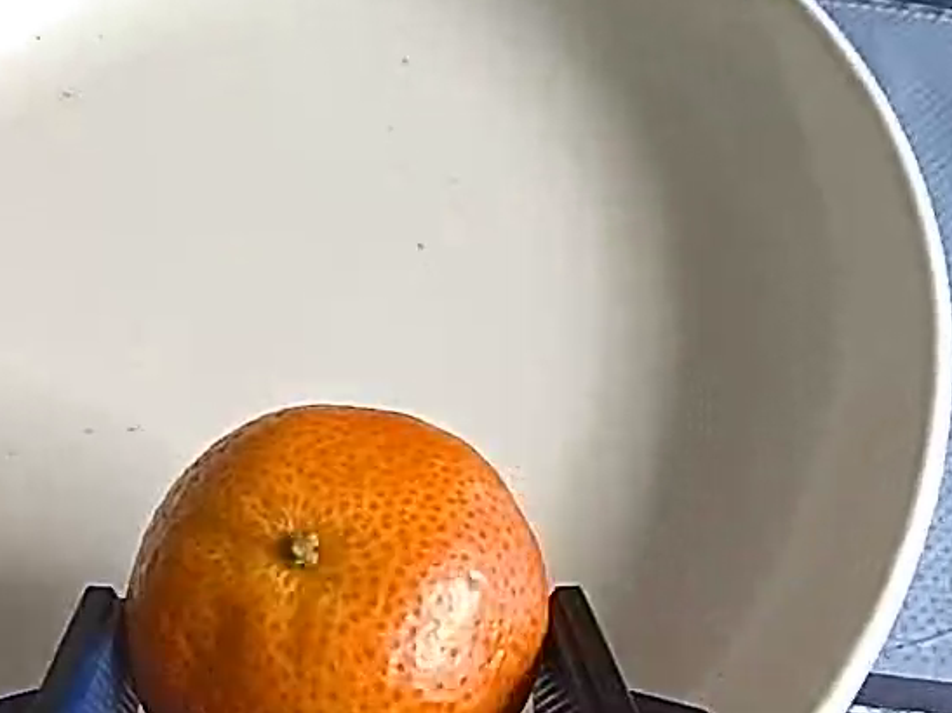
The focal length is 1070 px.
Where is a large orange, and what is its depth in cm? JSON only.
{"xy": [336, 583], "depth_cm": 9.9}
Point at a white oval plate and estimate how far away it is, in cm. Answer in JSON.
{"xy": [453, 127], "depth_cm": 21.5}
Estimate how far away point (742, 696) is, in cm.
12.6
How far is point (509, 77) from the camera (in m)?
0.218
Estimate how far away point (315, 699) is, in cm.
9.6
